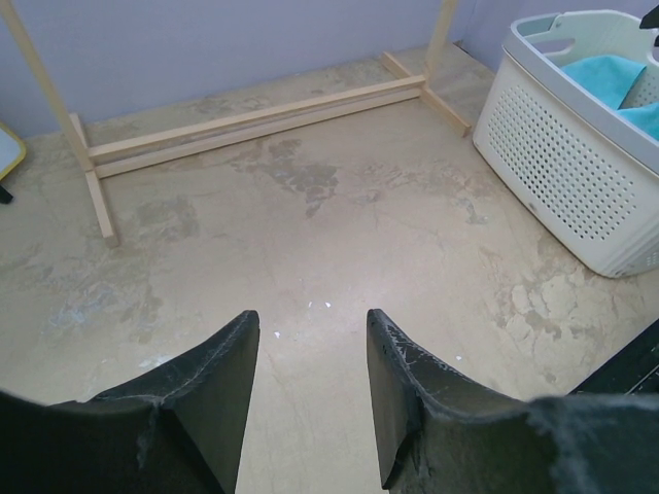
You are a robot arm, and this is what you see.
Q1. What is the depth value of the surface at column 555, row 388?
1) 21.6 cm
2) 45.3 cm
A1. 2

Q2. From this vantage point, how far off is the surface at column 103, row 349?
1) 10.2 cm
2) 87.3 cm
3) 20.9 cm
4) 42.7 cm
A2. 4

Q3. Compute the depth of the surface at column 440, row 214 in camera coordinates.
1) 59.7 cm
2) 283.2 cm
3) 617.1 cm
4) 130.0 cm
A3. 1

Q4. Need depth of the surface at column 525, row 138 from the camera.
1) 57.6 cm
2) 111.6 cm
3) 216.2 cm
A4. 1

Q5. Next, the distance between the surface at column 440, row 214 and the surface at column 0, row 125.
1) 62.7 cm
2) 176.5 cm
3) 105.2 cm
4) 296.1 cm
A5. 1

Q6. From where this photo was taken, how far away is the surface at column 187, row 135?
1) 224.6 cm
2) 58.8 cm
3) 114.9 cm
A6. 2

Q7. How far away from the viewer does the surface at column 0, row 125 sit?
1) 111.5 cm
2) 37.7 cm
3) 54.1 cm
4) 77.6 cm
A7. 3

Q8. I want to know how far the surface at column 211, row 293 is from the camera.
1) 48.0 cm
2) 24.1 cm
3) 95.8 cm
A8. 1

